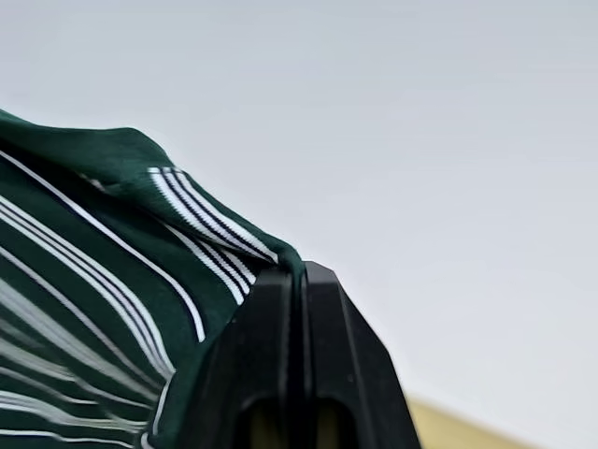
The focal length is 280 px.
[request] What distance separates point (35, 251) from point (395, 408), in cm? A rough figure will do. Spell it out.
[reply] Eighteen centimetres
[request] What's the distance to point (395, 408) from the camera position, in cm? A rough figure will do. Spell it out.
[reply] Five centimetres
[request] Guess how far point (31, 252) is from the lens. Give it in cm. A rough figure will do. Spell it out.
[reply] Fourteen centimetres
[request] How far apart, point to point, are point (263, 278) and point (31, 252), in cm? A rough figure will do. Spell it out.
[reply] Fourteen centimetres
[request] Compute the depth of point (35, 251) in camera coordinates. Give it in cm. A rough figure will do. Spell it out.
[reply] Fourteen centimetres
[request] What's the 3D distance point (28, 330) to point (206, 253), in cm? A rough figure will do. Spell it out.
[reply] Thirteen centimetres
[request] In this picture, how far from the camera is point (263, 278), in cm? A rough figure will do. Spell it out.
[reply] Seven centimetres
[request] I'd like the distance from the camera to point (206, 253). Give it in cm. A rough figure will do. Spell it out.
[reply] Ten centimetres
